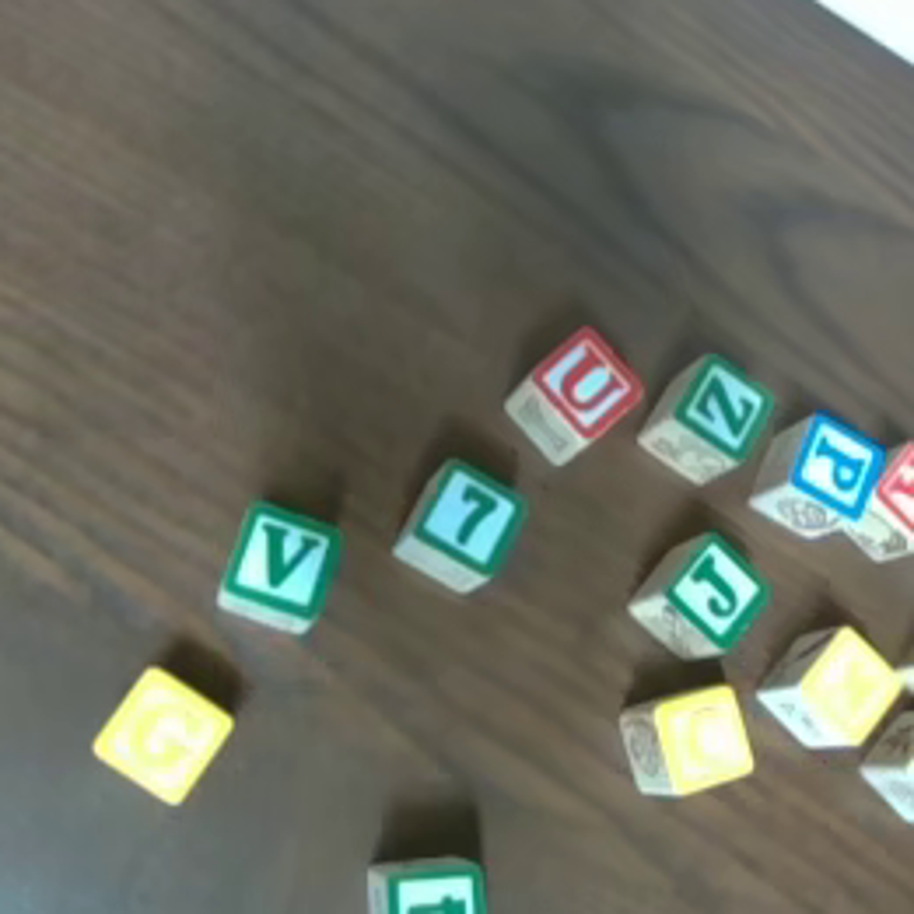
For a person standing where the camera is and facing the same way, which hand, left or right, is farther from the yellow cube near (169,726)?
right

Is the yellow cube near (169,726)'s pixel x-coordinate greater than half the image width?
no

